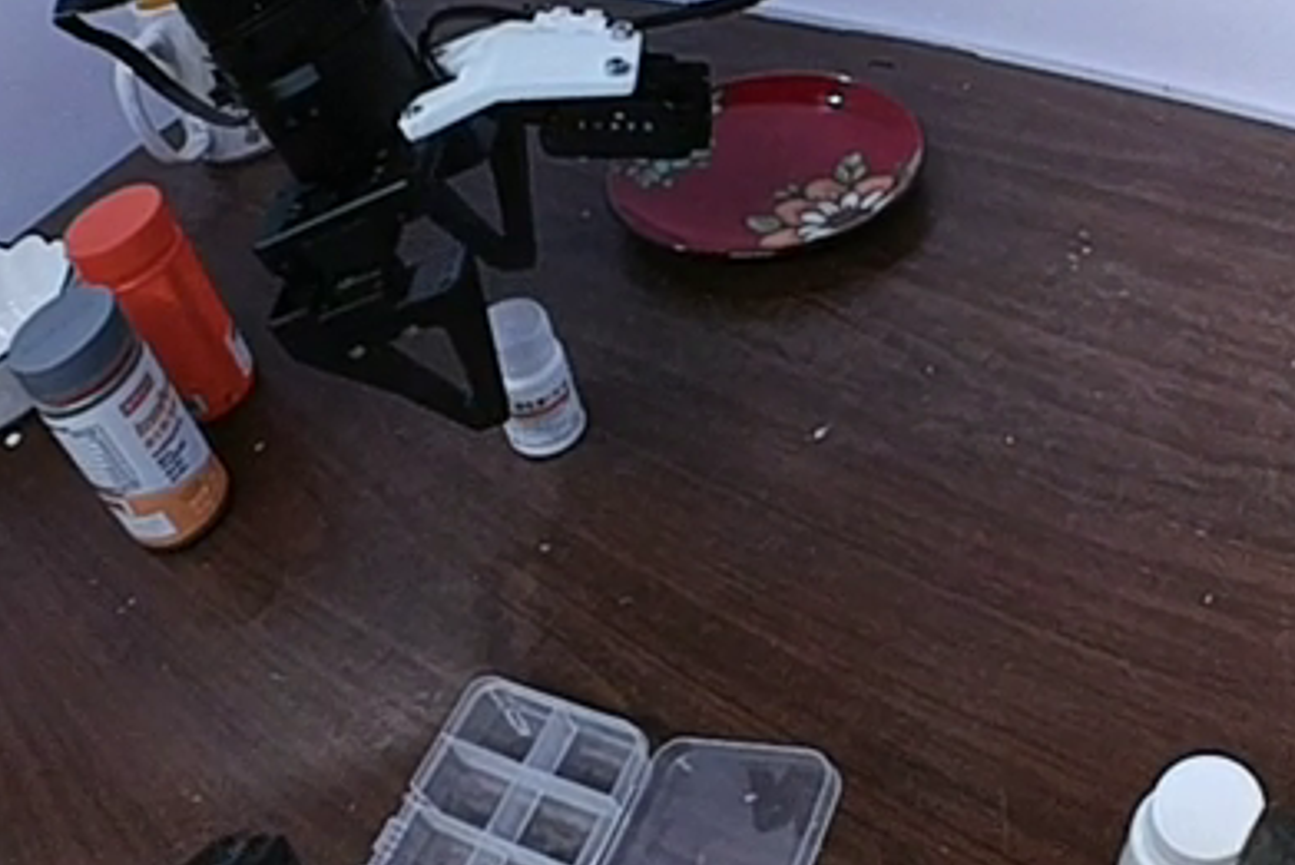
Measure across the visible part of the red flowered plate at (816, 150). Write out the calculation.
Real span ≈ 15.6 cm
Edges: (610, 203), (919, 126)
Span in the image = √((919 - 610)² + (203 - 126)²) = 318 px
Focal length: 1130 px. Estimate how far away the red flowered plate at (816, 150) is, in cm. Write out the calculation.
Depth = focal length × real span / span in the image = 1130 × 15.6 / 318 = 55.4 cm
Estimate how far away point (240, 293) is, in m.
0.569
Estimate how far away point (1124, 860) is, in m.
0.270
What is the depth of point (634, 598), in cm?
38.5
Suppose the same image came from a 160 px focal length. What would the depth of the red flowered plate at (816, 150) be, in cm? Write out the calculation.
Depth = focal length × real span / span in the image = 160 × 15.6 / 318 = 7.8 cm
